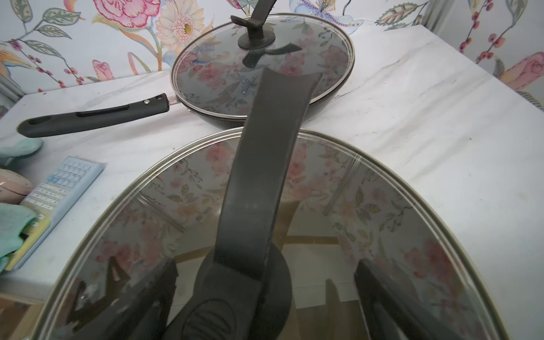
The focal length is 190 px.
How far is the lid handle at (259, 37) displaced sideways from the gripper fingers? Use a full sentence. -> The side-to-side move that centers the gripper on the lid handle at (259, 37) is 1.2 cm to the left.
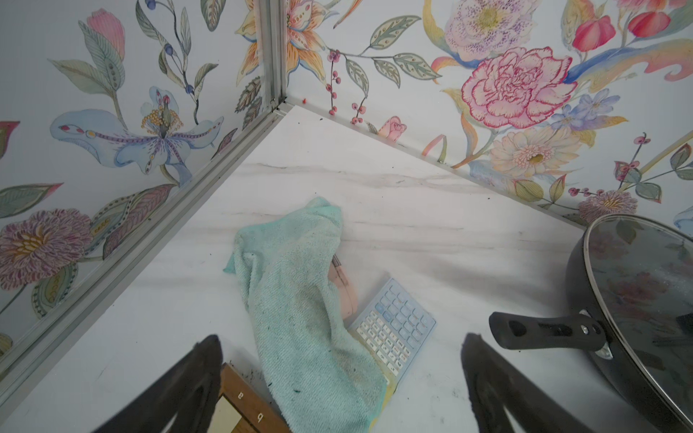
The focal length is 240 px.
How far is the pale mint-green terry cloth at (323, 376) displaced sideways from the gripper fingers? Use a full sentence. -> The side-to-side move that centers the gripper on the pale mint-green terry cloth at (323, 376) is 2.0 cm to the left.
